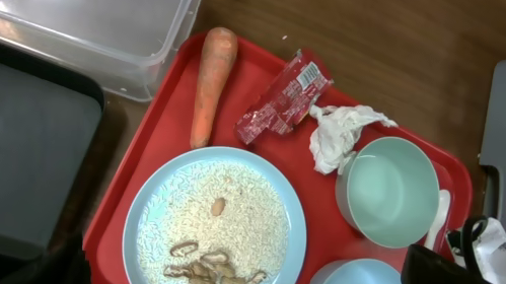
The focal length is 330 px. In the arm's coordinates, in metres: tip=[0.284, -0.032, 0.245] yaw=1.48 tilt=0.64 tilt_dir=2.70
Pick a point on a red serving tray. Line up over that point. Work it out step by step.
Red serving tray: pixel (337, 242)
Spot straight below the gripper: (183, 212)
Offset right in the image ~ 0.178 m
Offset up in the image ~ -0.035 m
Image right, in the arm's axes = (cos(yaw), sin(yaw)) = (cos(1.48), sin(1.48)) = (0.091, 0.996)
Image up, in the arm's axes = (-sin(yaw), cos(yaw)) = (-0.996, 0.091)
Move = offset right * image right + offset up * image up = 0.178 * (0.091, 0.996) + (-0.035) * (-0.996, 0.091) = (0.051, 0.174) m
New position = tip + move = (0.284, -0.032) + (0.051, 0.174) = (0.335, 0.142) m
Distance to move = sqrt(0.051**2 + 0.174**2) = 0.181 m
Lined up before moving (within 0.02 m)? 0.181 >= 0.02, so no
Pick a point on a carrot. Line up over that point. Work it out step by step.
Carrot: pixel (219, 48)
Spot straight below the gripper: (183, 212)
Offset right in the image ~ 0.027 m
Offset up in the image ~ 0.164 m
Image right, in the arm's axes = (cos(yaw), sin(yaw)) = (cos(1.48), sin(1.48)) = (0.091, 0.996)
Image up, in the arm's axes = (-sin(yaw), cos(yaw)) = (-0.996, 0.091)
Move = offset right * image right + offset up * image up = 0.027 * (0.091, 0.996) + 0.164 * (-0.996, 0.091) = (-0.161, 0.042) m
New position = tip + move = (0.284, -0.032) + (-0.161, 0.042) = (0.123, 0.010) m
Distance to move = sqrt((-0.161)**2 + 0.042**2) = 0.166 m
Lined up before moving (within 0.02 m)? 0.166 >= 0.02, so no
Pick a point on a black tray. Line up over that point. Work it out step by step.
Black tray: pixel (12, 109)
Spot straight below the gripper: (183, 212)
Offset right in the image ~ -0.164 m
Offset up in the image ~ 0.095 m
Image right, in the arm's axes = (cos(yaw), sin(yaw)) = (cos(1.48), sin(1.48)) = (0.091, 0.996)
Image up, in the arm's axes = (-sin(yaw), cos(yaw)) = (-0.996, 0.091)
Move = offset right * image right + offset up * image up = -0.164 * (0.091, 0.996) + 0.095 * (-0.996, 0.091) = (-0.110, -0.155) m
New position = tip + move = (0.284, -0.032) + (-0.110, -0.155) = (0.174, -0.187) m
Distance to move = sqrt((-0.110)**2 + (-0.155)**2) = 0.190 m
Lined up before moving (within 0.02 m)? 0.190 >= 0.02, so no
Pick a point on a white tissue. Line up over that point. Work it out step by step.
White tissue: pixel (343, 121)
Spot straight below the gripper: (183, 212)
Offset right in the image ~ 0.170 m
Offset up in the image ~ 0.101 m
Image right, in the arm's axes = (cos(yaw), sin(yaw)) = (cos(1.48), sin(1.48)) = (0.091, 0.996)
Image up, in the arm's axes = (-sin(yaw), cos(yaw)) = (-0.996, 0.091)
Move = offset right * image right + offset up * image up = 0.170 * (0.091, 0.996) + 0.101 * (-0.996, 0.091) = (-0.085, 0.179) m
New position = tip + move = (0.284, -0.032) + (-0.085, 0.179) = (0.199, 0.147) m
Distance to move = sqrt((-0.085)**2 + 0.179**2) = 0.198 m
Lined up before moving (within 0.02 m)? 0.198 >= 0.02, so no
